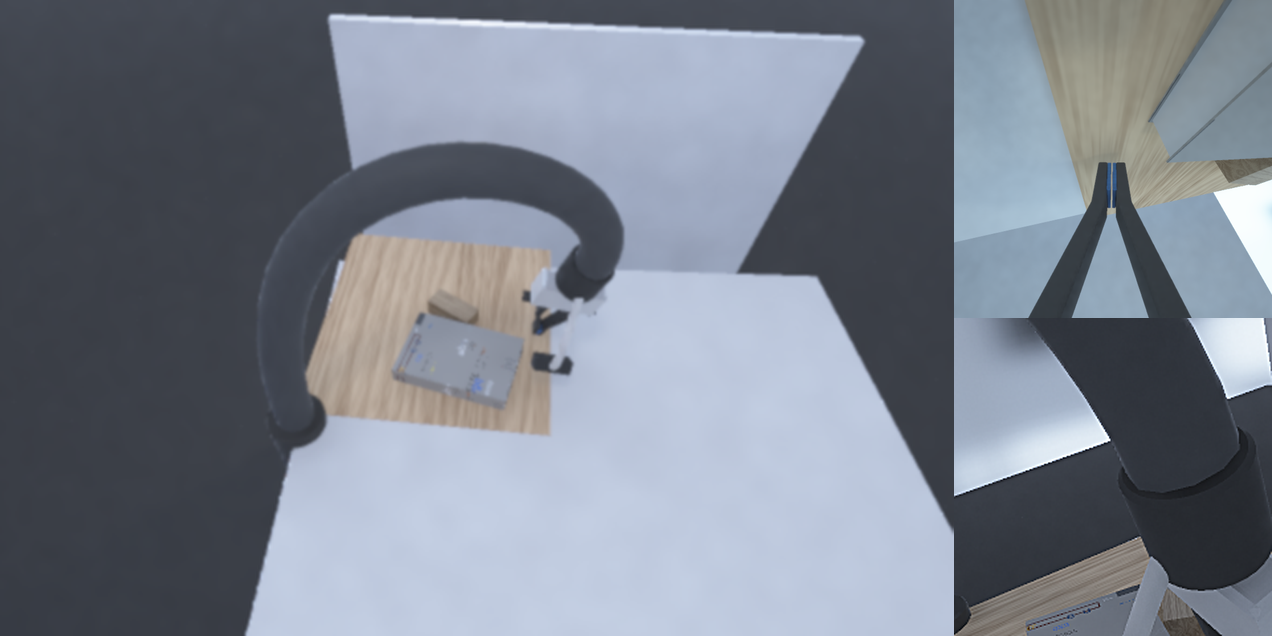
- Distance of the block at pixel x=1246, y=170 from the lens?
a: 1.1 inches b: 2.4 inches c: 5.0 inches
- c
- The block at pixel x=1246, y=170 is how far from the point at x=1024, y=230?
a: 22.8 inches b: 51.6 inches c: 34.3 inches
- a
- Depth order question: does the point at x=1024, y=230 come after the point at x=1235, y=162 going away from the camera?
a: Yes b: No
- a
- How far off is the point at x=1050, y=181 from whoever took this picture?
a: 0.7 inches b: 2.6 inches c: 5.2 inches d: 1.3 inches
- c
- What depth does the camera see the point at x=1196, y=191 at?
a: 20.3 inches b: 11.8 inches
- b
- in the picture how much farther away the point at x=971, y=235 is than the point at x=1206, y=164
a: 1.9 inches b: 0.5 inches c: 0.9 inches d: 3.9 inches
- a
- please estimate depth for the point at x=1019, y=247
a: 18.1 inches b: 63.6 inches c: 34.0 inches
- a
